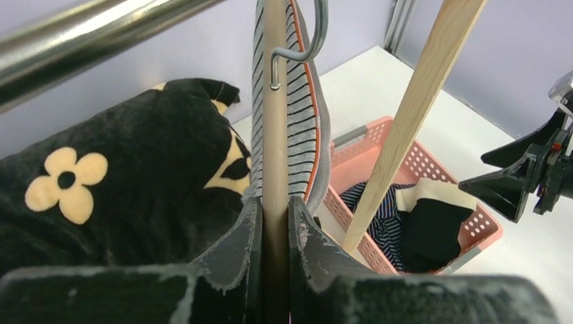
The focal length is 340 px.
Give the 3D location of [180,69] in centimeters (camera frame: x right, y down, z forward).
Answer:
(-19.5, -16.9, 61.8)

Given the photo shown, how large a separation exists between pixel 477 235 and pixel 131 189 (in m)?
0.57

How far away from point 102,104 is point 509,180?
600 mm

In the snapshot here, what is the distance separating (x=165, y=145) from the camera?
0.48 meters

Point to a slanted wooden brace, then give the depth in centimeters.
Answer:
(415, 104), 30.6 centimeters

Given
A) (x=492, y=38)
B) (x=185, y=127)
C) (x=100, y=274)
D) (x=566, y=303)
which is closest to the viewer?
(x=100, y=274)

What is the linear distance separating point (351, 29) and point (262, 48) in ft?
2.48

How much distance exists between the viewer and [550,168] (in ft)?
1.17

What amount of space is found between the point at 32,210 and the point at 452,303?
493 mm

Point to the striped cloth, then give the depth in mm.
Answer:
[301, 120], 152 mm

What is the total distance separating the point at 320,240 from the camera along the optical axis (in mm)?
97

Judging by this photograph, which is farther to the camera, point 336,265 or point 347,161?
point 347,161

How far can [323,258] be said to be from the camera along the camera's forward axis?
0.275ft

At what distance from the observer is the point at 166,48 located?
57.3 centimetres

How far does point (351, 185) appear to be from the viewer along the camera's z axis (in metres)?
0.69

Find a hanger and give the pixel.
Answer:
(274, 128)

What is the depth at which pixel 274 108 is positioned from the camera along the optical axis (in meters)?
0.14

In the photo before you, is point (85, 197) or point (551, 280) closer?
point (85, 197)

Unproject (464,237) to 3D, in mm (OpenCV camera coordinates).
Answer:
(328, 139, 629)

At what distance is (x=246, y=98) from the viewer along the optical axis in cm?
76.9
